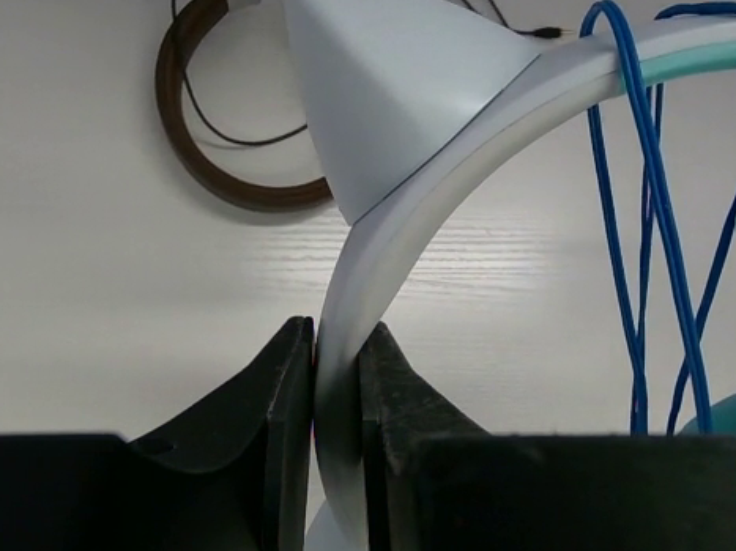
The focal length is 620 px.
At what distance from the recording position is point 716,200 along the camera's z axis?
48.0cm

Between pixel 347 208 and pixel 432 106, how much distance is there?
2.6 centimetres

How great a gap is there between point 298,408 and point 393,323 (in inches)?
11.67

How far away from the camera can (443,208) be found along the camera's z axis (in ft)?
0.369

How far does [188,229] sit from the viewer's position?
38.1 centimetres

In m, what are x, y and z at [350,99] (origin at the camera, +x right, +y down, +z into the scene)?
(-0.003, -0.031, 0.109)

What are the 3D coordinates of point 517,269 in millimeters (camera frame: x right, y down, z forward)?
(104, -4, 431)

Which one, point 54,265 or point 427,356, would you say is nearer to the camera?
point 54,265

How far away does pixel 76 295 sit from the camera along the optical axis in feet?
1.181

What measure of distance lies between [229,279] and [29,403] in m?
0.132

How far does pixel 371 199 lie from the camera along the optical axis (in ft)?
0.373

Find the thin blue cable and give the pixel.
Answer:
(659, 192)

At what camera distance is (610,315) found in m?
0.443

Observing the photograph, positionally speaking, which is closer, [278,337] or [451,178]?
[451,178]

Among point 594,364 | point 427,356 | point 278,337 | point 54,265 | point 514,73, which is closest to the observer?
point 514,73

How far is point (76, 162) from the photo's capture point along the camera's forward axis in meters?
0.370

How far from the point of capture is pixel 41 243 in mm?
359

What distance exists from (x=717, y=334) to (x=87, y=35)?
0.488m
